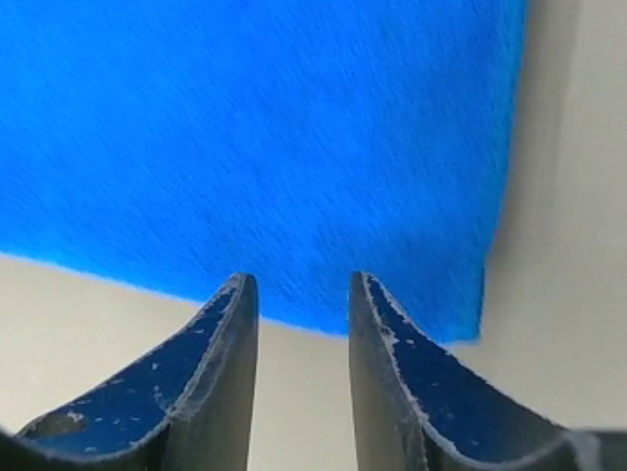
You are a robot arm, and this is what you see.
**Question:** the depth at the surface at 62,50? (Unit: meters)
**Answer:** around 0.205 m

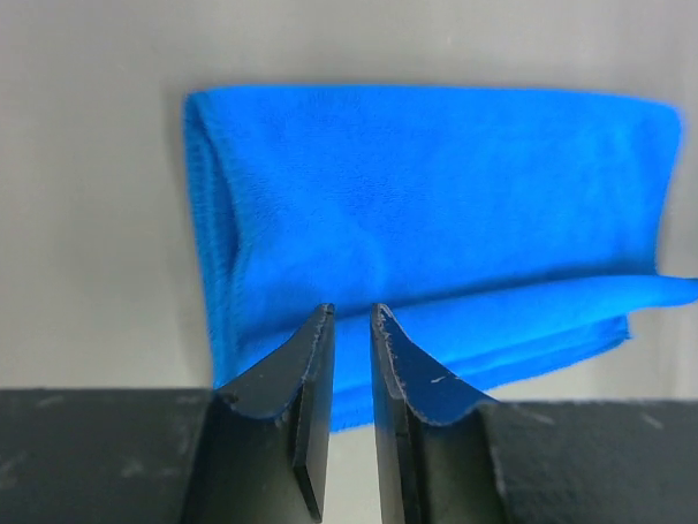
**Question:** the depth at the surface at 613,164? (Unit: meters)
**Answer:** around 0.275 m

